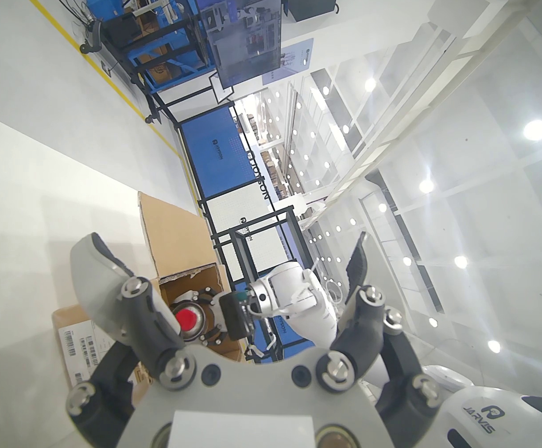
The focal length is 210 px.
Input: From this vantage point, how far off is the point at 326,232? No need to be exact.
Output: The point at 326,232 sits 631 cm from the camera.
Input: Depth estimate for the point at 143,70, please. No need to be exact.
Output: The camera sees the point at 143,70 at a depth of 235 cm.
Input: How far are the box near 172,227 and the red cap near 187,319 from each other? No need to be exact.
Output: The box near 172,227 and the red cap near 187,319 sit about 16 cm from each other.
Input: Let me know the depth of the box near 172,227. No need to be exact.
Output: The photo places the box near 172,227 at a depth of 34 cm.
